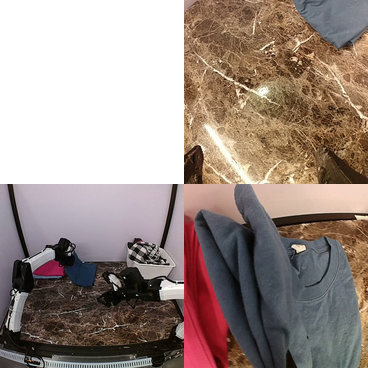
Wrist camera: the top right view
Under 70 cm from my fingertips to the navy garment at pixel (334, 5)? Yes
